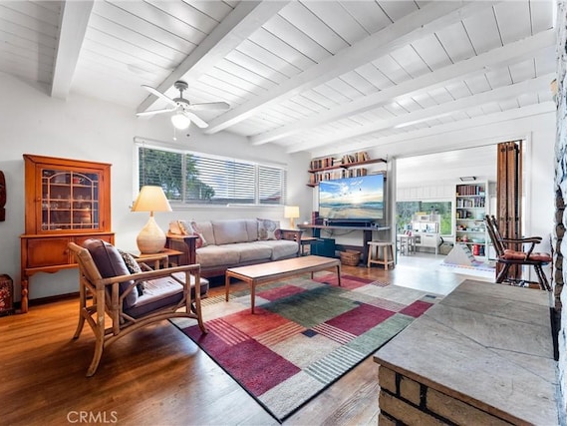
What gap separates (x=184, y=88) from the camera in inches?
110

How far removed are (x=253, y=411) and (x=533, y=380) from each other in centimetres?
121

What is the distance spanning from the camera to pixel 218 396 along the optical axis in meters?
1.50

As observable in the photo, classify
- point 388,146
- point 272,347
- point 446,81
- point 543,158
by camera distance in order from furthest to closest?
point 388,146
point 543,158
point 446,81
point 272,347

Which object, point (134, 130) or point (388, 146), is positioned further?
point (388, 146)

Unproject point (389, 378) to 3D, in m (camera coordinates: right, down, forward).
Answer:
(0.38, 0.60, 0.98)

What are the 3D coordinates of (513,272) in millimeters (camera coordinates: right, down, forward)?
(3364, 875, 3992)

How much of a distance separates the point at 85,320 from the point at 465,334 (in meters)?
2.85

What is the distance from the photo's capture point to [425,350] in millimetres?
1076

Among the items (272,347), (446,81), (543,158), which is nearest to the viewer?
(272,347)

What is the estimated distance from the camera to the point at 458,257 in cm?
650

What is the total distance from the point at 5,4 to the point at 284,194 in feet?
15.4

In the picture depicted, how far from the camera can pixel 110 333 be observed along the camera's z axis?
1885 mm

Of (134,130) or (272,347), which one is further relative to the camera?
(134,130)

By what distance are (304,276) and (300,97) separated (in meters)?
2.59

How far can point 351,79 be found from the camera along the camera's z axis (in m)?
2.96

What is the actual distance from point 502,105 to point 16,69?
5908mm

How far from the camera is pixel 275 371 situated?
68.4 inches

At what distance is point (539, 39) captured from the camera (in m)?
2.21

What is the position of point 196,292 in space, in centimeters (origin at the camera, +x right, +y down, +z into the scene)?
(-73, 66, 219)

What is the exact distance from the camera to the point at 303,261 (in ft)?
11.4

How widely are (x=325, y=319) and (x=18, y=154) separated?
12.5 ft

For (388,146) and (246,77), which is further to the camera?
(388,146)
